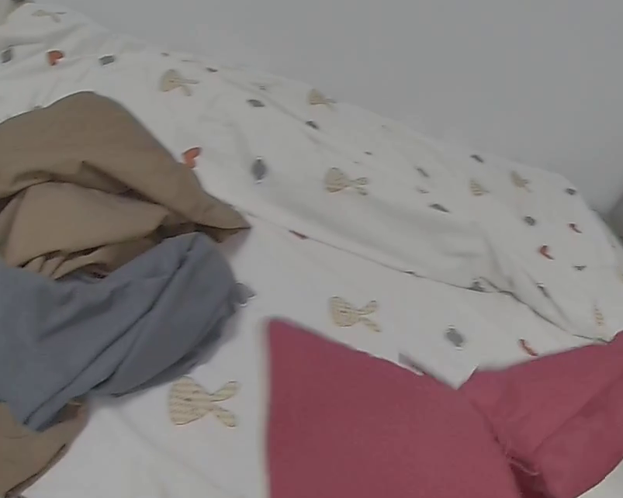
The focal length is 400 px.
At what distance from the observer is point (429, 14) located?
933 mm

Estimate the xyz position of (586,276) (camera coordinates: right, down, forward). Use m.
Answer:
(0.601, 0.044, 0.754)

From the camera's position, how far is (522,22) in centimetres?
91.1

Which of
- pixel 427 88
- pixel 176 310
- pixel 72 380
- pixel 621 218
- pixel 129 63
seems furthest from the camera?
pixel 621 218

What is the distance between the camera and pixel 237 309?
554mm

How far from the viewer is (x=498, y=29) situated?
93.2 centimetres

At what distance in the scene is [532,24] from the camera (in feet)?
2.98

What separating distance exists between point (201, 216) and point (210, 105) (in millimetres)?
406

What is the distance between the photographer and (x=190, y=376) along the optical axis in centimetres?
46.2

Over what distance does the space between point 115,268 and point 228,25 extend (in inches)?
31.28

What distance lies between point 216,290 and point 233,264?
0.14 meters

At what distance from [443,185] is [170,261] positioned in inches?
25.64

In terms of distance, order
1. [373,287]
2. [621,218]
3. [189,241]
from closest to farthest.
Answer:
[189,241] → [373,287] → [621,218]

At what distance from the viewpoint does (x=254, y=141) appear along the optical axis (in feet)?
2.59

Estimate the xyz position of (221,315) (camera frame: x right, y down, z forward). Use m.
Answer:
(-0.106, 0.074, 0.477)

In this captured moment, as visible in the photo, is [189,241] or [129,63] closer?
[189,241]

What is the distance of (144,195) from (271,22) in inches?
27.53

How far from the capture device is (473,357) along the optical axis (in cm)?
57.6

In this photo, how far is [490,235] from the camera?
70.6 cm

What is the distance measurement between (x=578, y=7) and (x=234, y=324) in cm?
113.5

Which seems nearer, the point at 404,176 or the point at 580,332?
the point at 580,332

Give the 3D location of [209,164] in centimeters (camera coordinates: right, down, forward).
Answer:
(-19.2, -15.8, 78.1)

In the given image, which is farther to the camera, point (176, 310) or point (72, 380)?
point (176, 310)
